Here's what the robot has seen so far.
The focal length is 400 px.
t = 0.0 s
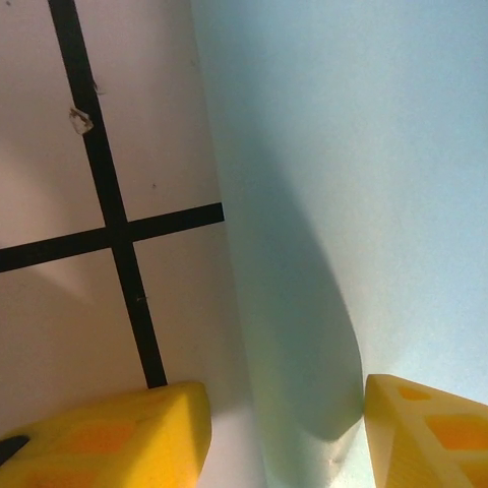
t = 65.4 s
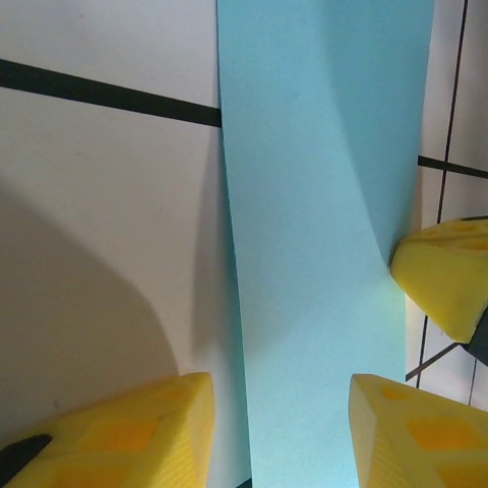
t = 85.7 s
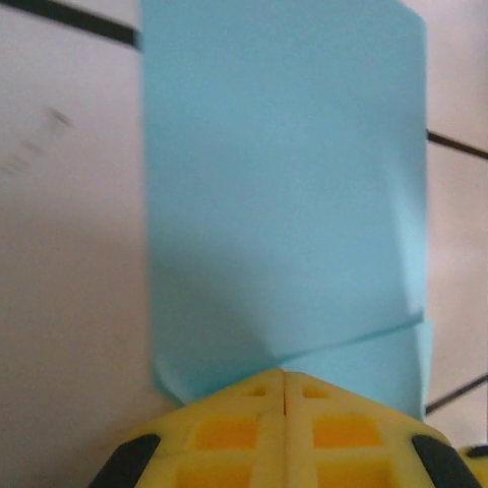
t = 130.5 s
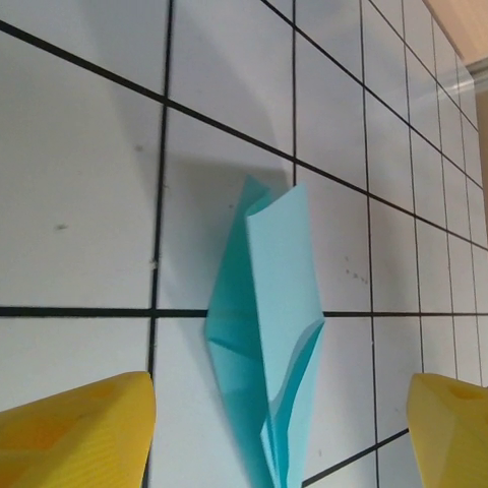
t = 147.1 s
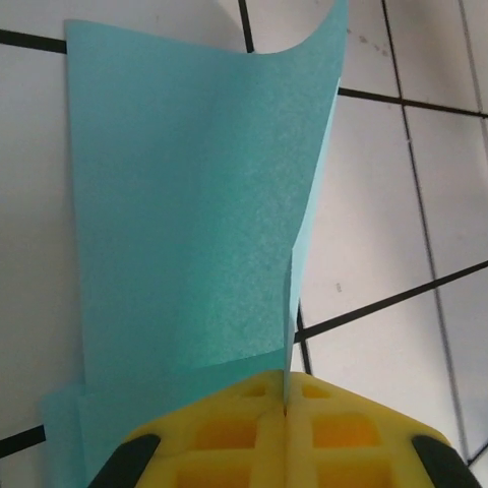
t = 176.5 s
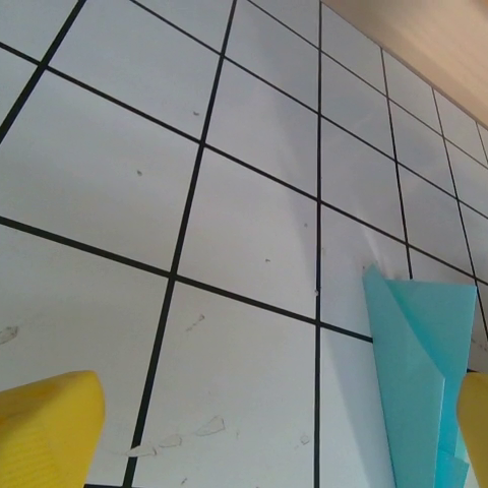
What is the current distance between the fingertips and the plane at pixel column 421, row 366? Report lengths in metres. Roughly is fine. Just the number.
0.18
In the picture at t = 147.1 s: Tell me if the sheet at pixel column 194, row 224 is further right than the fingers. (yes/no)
No
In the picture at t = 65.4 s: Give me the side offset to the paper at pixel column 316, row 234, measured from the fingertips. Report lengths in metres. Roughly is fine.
right: 0.01
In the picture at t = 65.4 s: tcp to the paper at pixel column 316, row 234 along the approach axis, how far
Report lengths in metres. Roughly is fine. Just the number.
0.04
